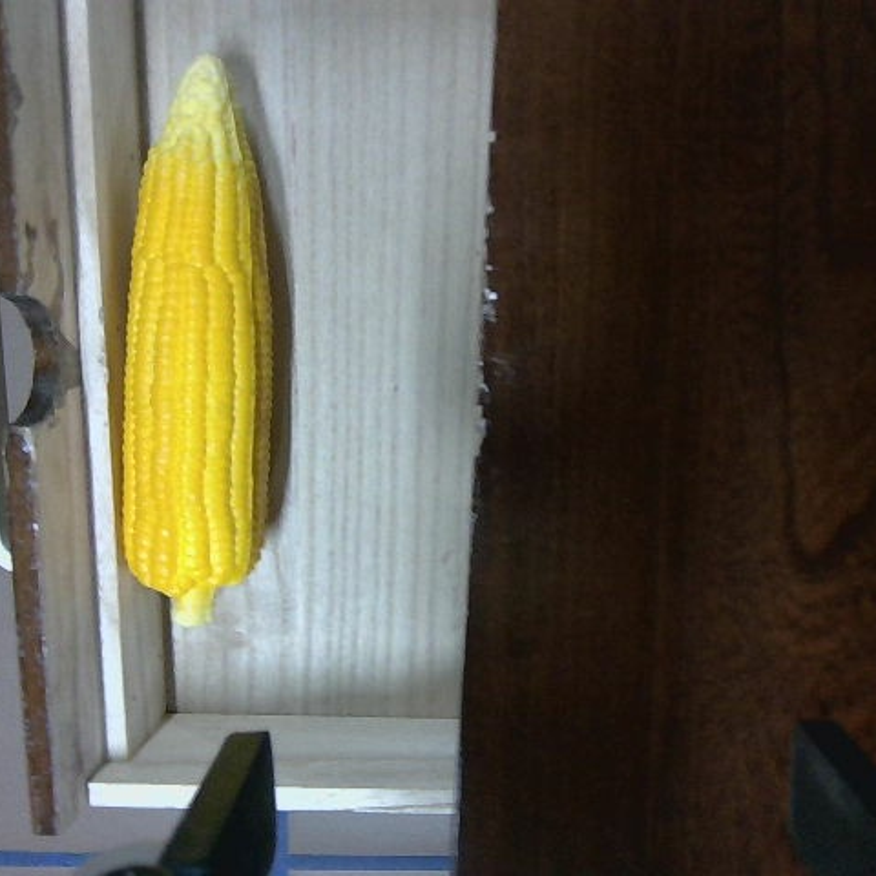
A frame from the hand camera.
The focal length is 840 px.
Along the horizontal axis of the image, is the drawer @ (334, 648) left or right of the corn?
Right
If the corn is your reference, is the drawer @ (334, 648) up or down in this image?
Down
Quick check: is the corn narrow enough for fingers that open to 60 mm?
Yes
